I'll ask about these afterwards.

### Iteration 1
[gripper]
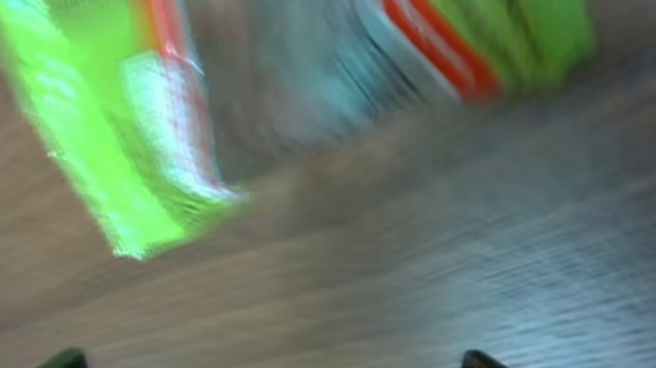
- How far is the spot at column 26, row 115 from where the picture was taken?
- ~7.5 in

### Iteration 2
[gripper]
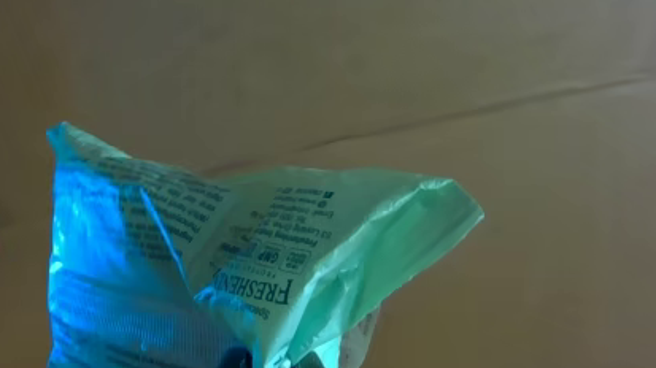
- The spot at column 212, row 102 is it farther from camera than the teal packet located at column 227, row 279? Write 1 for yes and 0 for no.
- 1
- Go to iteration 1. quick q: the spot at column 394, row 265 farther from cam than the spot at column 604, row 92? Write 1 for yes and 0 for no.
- 1

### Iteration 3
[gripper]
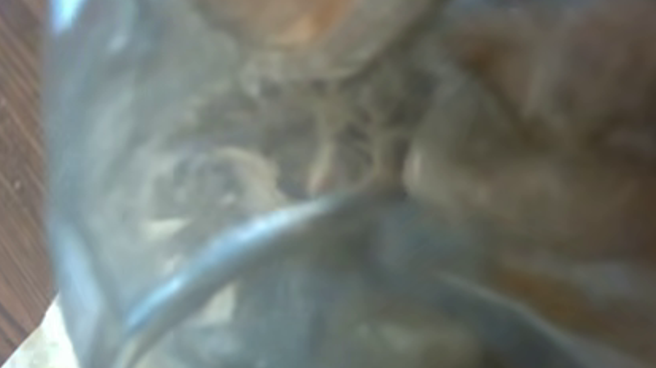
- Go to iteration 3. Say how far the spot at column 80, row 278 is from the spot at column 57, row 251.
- ~0.5 in
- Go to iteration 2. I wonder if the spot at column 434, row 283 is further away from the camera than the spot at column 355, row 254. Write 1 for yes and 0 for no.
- 1
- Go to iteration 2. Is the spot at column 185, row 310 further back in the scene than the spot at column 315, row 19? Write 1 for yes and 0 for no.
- 0
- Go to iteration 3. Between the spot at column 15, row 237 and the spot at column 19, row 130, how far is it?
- ~1.5 in
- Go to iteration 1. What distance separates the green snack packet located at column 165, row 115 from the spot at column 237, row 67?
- ~1.2 in
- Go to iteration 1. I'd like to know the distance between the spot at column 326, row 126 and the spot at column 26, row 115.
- ~4.8 in
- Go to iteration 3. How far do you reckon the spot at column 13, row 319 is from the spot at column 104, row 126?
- ~3.6 in
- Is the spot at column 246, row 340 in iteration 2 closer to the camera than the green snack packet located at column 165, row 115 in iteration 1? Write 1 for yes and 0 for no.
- 1
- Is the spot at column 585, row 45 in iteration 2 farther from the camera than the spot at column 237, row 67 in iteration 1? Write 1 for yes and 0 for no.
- 1
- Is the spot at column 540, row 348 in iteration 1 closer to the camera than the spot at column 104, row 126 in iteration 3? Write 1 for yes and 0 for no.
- 0
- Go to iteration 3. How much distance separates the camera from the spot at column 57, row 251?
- ~6.2 in
